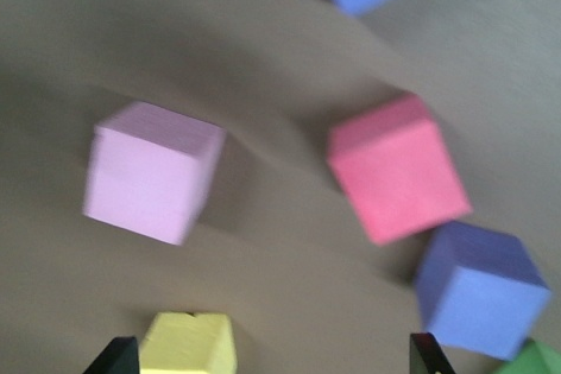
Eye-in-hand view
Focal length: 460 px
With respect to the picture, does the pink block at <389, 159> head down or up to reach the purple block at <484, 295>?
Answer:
Down.
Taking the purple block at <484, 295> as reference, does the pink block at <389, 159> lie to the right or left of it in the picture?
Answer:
Left.
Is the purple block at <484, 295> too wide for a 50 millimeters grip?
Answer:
Yes.
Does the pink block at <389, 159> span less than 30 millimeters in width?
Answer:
No.
